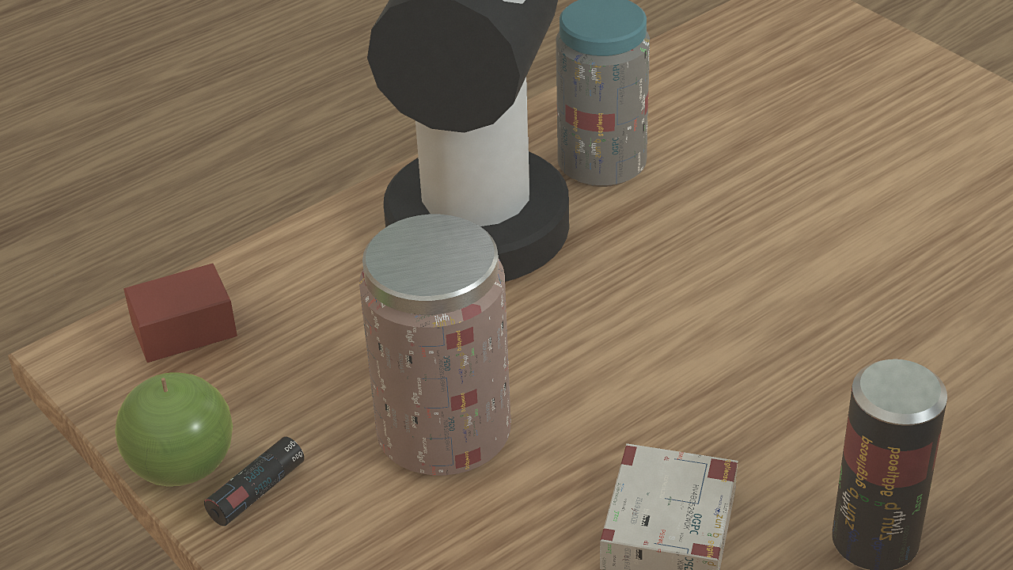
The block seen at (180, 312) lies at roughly 1180 millimeters from the camera.
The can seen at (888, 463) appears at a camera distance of 965 millimeters.
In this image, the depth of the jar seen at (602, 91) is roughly 1269 millimeters.
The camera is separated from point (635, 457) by 1072 millimeters.
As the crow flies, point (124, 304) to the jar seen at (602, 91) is 387 millimeters.
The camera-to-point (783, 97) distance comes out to 1420 millimeters.
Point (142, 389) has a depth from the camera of 1079 millimeters.
